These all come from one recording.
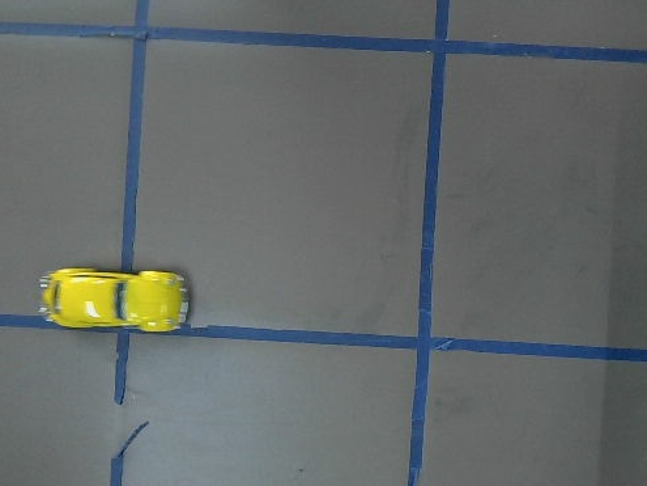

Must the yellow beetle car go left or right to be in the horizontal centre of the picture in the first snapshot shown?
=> right
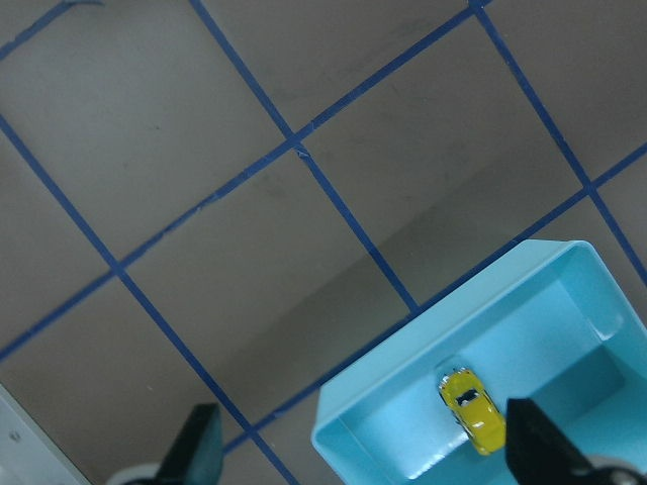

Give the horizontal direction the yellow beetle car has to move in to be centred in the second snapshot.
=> left
